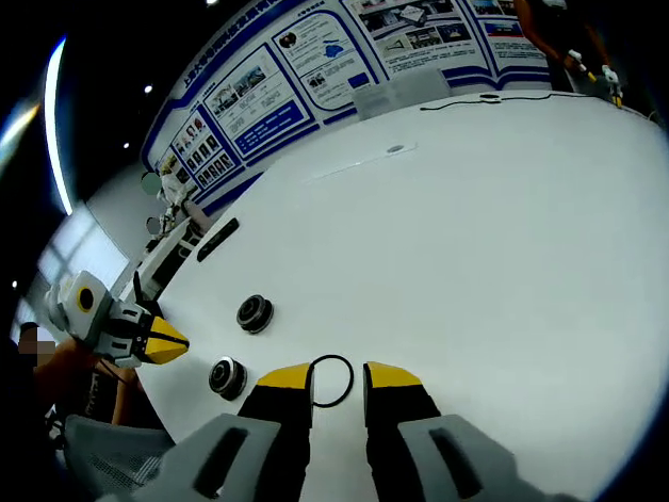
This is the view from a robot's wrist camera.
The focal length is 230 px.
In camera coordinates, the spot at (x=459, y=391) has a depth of 10 centimetres.
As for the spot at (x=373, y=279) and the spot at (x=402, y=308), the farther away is the spot at (x=373, y=279).
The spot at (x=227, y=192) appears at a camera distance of 303 centimetres.
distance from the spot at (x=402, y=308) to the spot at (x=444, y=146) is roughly 33 centimetres
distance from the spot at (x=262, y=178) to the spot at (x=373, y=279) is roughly 87 centimetres
